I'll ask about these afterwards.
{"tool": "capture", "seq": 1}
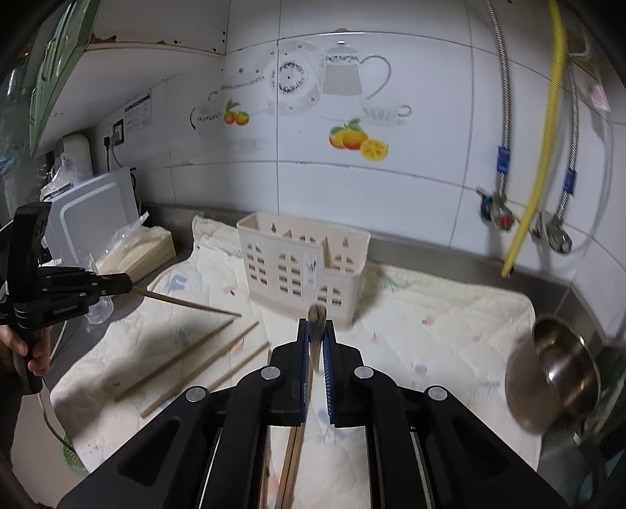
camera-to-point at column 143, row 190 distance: 60.6 centimeters.
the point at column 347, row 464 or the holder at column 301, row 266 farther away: The holder at column 301, row 266.
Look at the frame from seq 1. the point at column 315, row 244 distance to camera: 30.1 centimeters.
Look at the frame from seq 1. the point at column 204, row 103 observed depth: 39.8 centimeters.
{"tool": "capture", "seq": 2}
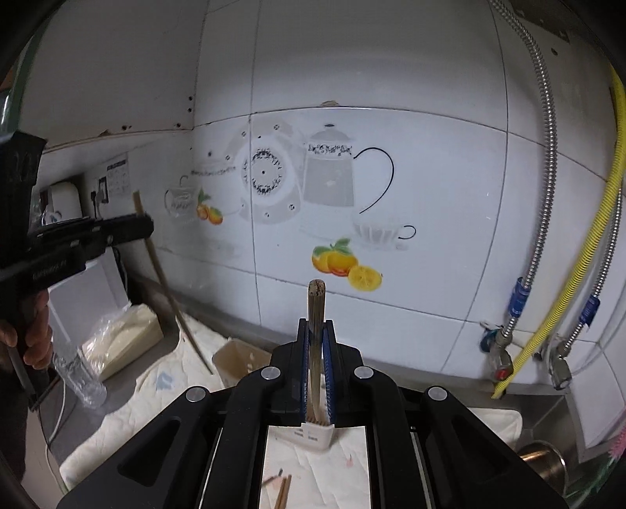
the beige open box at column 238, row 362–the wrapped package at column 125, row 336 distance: 33.9 centimeters.
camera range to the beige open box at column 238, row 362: 36.2 centimeters.
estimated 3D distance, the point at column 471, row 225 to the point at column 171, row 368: 58.7 centimeters.
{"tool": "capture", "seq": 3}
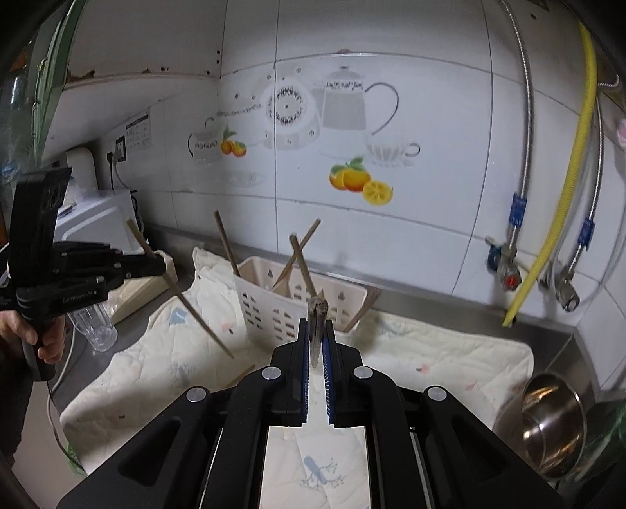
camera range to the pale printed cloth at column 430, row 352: 36.5 centimeters.
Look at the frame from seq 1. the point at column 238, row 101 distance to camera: 37.6 centimeters.
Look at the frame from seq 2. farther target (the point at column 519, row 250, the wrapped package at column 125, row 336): The wrapped package at column 125, row 336.
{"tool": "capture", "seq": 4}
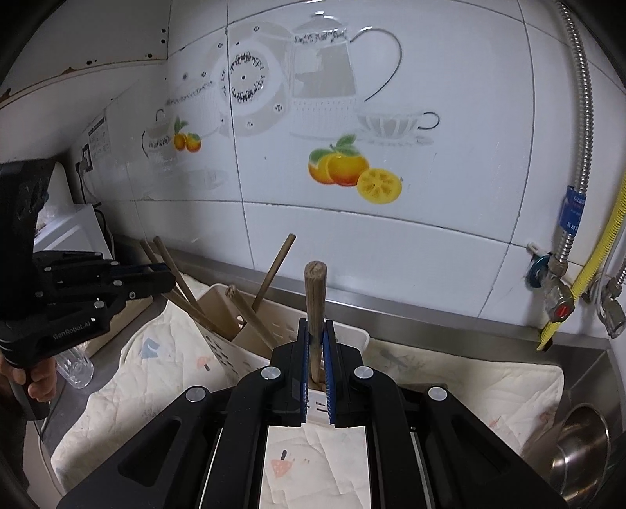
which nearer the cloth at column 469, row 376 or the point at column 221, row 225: The cloth at column 469, row 376.
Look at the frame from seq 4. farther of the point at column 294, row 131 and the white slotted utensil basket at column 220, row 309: The white slotted utensil basket at column 220, row 309.
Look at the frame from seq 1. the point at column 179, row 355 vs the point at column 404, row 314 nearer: The point at column 179, row 355.
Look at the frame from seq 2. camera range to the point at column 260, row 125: 28.4 centimeters.
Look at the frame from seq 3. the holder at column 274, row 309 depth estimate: 32.8 centimeters.
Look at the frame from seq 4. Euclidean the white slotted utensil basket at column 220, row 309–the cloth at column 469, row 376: 35.2 centimeters.
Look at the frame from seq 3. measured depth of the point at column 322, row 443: 25.7 centimeters.
